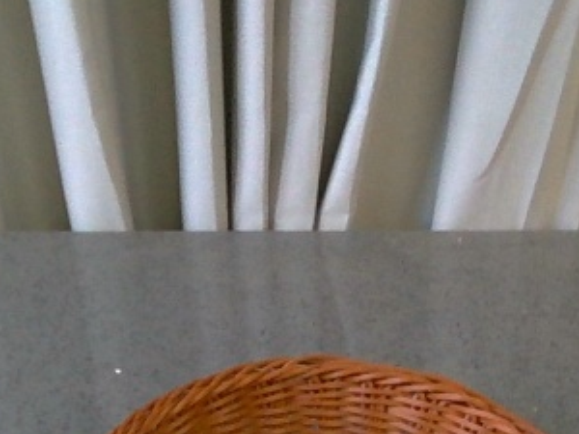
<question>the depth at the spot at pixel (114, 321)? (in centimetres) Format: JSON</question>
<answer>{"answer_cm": 54.4}</answer>
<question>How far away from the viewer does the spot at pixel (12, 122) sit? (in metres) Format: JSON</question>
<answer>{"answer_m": 0.651}</answer>
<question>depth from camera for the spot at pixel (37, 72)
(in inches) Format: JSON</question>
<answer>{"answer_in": 24.8}</answer>
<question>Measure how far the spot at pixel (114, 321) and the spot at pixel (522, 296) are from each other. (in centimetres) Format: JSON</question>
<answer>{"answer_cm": 30.1}</answer>
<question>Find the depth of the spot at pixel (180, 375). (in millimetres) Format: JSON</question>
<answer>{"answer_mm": 489}</answer>
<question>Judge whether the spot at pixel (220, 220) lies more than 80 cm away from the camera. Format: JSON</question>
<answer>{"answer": false}</answer>
